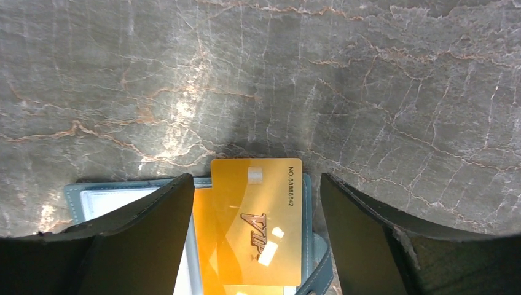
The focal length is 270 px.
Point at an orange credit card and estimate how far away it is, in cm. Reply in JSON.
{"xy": [255, 184], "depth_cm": 15.4}
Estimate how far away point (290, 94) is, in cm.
15.3
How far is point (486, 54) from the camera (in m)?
0.142
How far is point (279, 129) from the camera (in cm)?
15.8
